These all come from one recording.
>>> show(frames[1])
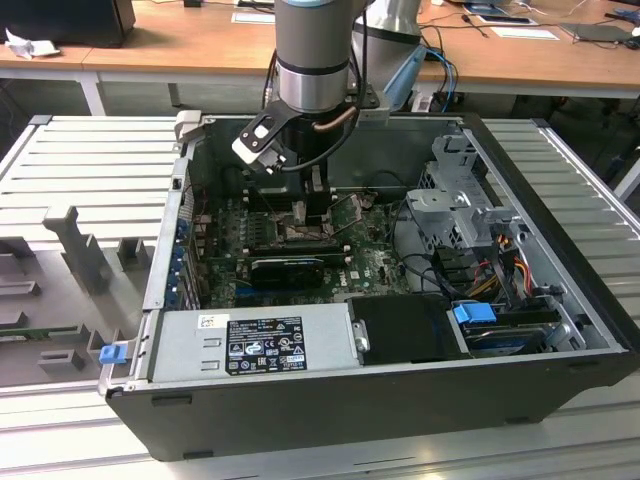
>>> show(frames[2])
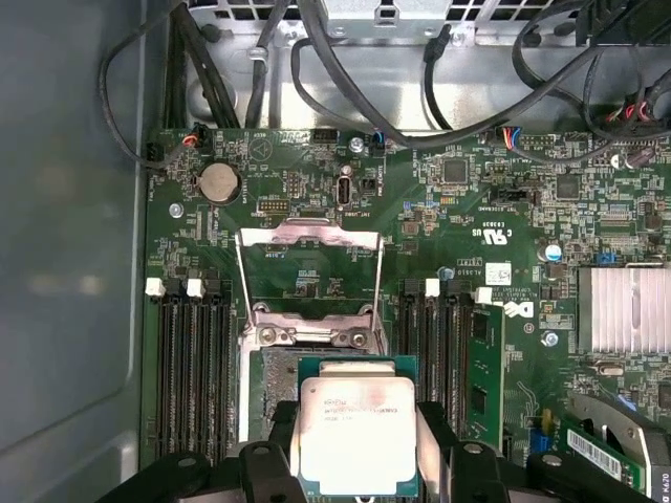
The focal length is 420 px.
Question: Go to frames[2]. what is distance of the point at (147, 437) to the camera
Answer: 8.5 inches.

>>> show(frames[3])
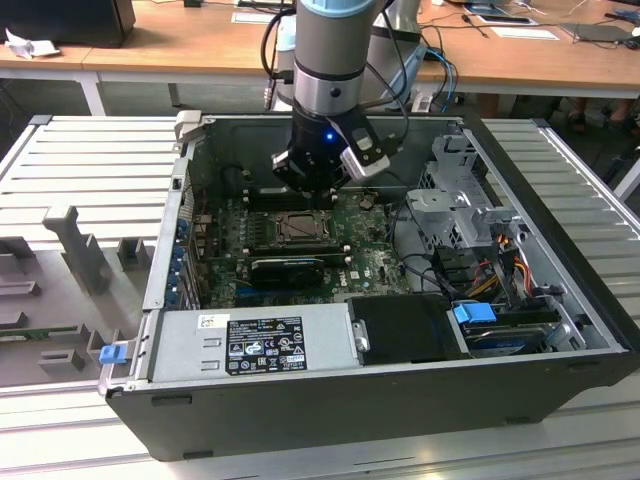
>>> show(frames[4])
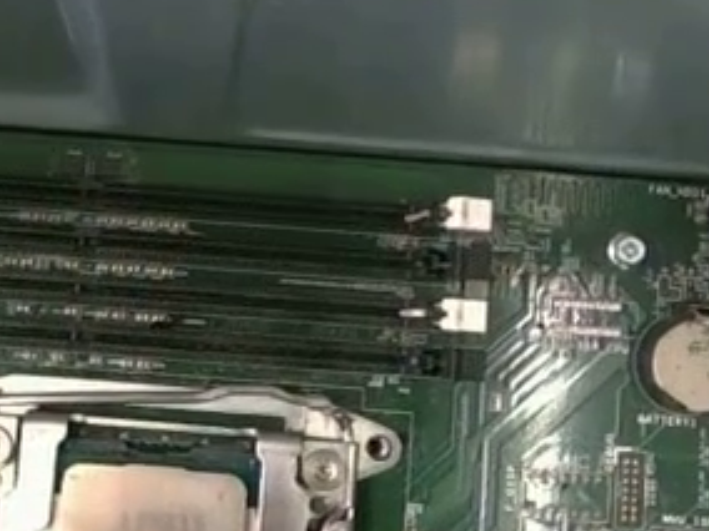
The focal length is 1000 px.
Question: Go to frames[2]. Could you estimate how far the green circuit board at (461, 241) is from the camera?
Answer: 8.5 inches.

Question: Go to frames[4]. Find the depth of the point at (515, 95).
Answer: 7.0 inches.

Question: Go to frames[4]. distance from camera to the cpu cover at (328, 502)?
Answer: 8.3 inches.

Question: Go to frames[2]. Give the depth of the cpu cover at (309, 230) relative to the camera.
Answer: 8.4 inches.

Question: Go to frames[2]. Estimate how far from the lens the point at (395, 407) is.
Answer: 6.1 inches.

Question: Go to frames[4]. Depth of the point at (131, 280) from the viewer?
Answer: 8.2 inches.

